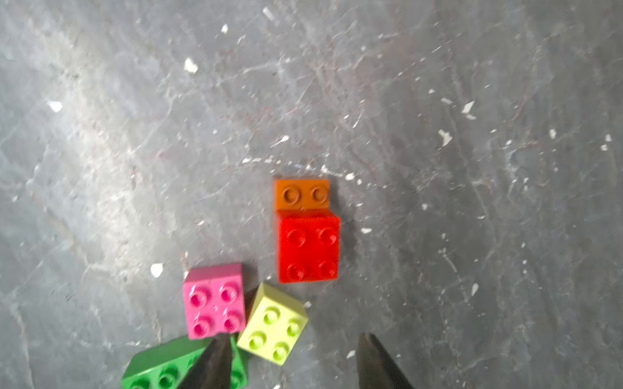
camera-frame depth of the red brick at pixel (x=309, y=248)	14 centimeters
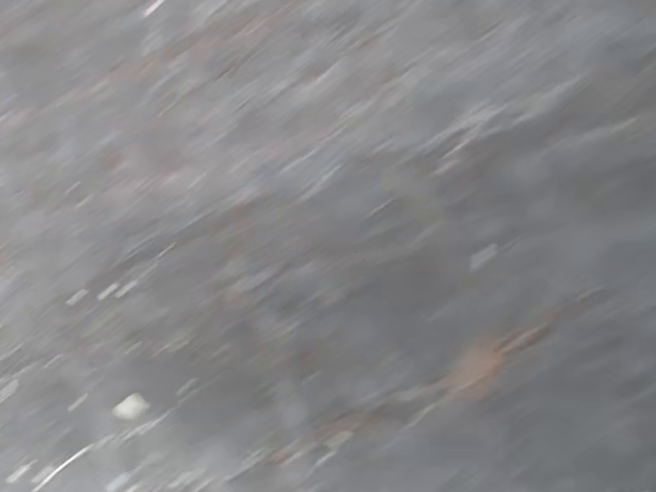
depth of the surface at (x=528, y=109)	30 centimeters
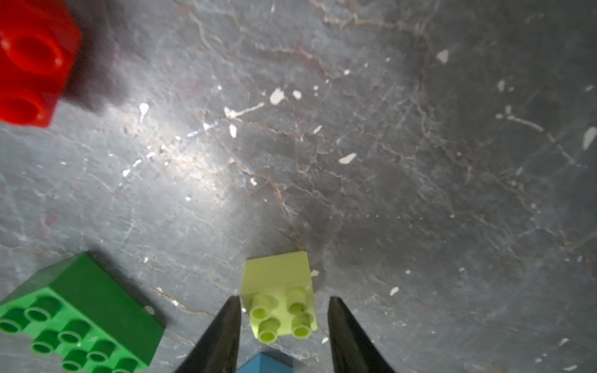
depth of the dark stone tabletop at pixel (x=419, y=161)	9 centimeters
